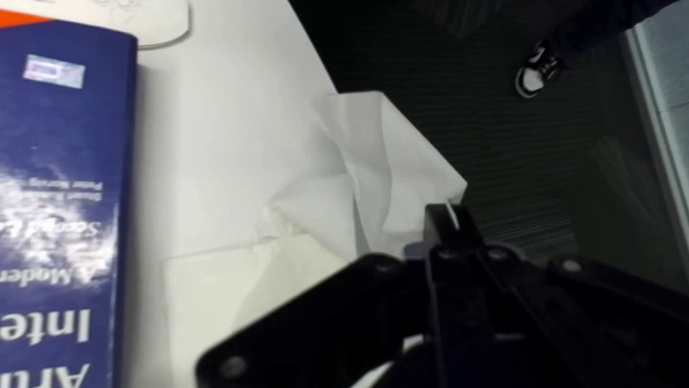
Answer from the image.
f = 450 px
farther from camera (the surface at column 121, row 193 vs the surface at column 477, row 93):
the surface at column 477, row 93
the surface at column 92, row 241 z-depth:
23 centimetres
3D dist the surface at column 422, row 40 to the surface at column 92, row 241:
130 centimetres
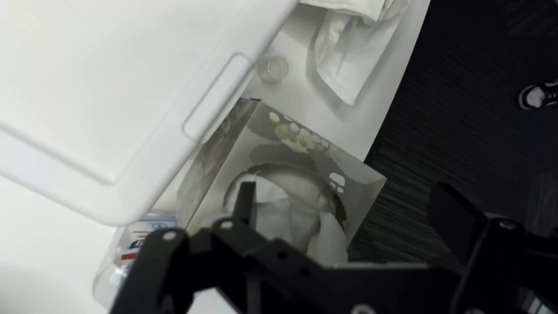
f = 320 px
farther from camera (the surface at column 144, row 281 vs the surface at column 89, row 113):
the surface at column 89, row 113
the surface at column 266, row 197 z-depth:
20 centimetres
3D dist the tissue box seen at column 279, row 131 to the surface at column 119, row 23:
11 centimetres
